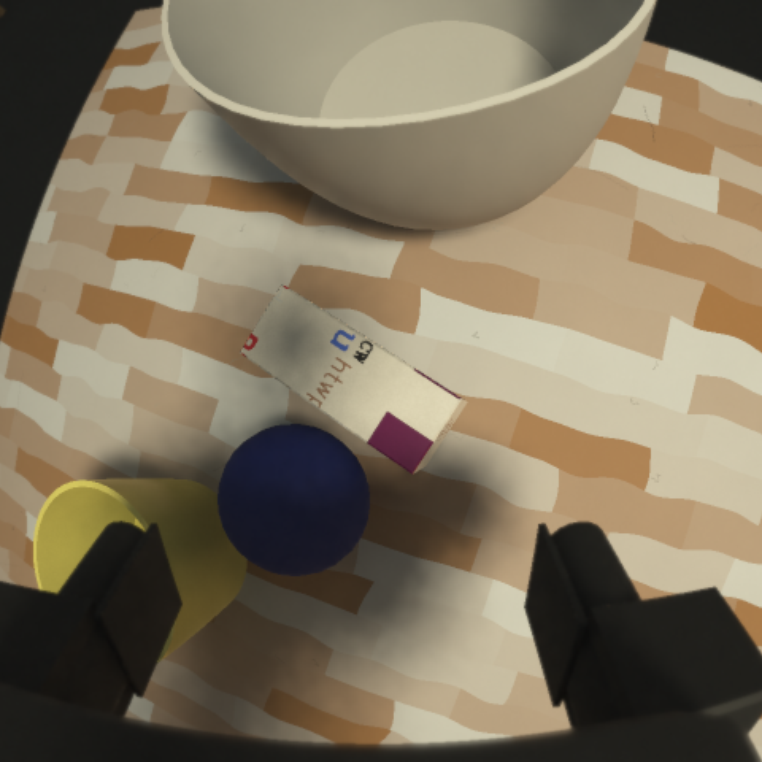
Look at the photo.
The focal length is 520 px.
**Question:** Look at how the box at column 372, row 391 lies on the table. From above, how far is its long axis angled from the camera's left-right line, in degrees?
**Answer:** 33

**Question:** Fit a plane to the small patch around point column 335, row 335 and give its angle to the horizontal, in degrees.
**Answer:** 0

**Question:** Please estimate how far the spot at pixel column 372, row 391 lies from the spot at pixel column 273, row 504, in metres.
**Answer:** 0.051

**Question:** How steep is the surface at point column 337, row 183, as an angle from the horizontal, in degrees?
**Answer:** 87

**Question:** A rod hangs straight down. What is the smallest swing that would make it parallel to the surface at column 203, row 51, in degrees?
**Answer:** 1

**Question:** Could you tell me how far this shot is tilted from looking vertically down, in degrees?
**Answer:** 14

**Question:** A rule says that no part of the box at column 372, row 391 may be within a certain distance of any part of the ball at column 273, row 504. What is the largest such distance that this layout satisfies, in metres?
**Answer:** 0.006

